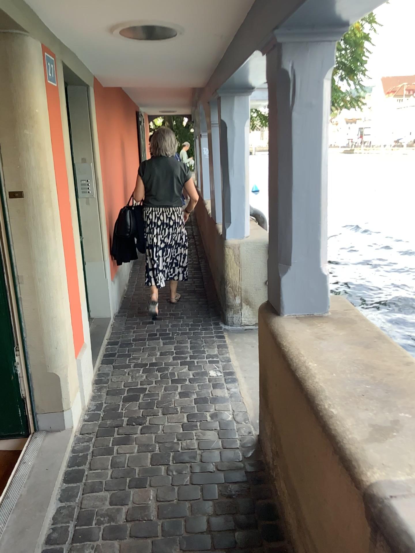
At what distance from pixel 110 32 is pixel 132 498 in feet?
7.24

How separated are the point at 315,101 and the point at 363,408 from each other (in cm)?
117

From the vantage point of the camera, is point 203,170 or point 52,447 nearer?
point 52,447

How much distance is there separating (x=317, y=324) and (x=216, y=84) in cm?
237

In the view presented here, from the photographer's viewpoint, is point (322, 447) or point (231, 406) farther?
point (231, 406)

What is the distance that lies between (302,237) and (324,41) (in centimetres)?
75

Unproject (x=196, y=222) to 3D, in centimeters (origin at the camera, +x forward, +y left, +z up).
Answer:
(434, 9, 46)

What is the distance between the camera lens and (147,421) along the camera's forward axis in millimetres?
2535

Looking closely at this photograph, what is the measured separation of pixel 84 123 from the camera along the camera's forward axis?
3498 mm

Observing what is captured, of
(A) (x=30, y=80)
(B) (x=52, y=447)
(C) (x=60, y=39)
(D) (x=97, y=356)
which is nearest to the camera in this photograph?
(A) (x=30, y=80)

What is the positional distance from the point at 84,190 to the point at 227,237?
1.24m

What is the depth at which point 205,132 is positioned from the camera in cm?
451

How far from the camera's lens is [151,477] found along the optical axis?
6.86 feet

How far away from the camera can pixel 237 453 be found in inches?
88.3

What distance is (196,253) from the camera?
14.6ft

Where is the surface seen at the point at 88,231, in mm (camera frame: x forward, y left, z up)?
(3736, 970, 323)

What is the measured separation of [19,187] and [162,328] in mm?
2016

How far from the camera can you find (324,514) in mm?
1252

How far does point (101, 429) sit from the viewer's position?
247 cm

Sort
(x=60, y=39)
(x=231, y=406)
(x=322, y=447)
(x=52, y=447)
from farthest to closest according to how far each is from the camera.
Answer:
(x=231, y=406)
(x=60, y=39)
(x=52, y=447)
(x=322, y=447)

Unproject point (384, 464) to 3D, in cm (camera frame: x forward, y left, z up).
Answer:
(103, -40, -44)

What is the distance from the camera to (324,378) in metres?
1.44

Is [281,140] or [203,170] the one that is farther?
[203,170]
